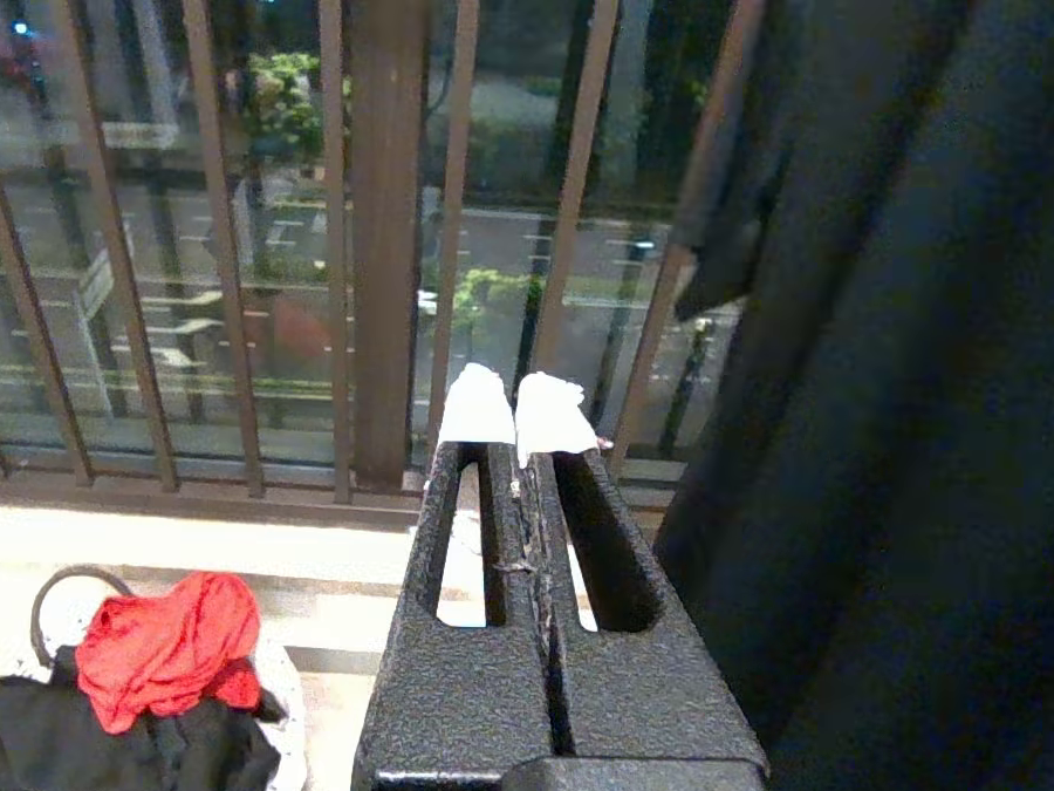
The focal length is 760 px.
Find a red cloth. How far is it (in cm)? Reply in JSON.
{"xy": [169, 642], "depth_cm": 87.5}
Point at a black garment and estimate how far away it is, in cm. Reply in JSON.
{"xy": [169, 775], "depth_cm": 81.6}
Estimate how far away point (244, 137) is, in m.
0.83
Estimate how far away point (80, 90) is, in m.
0.80
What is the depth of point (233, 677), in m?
0.92
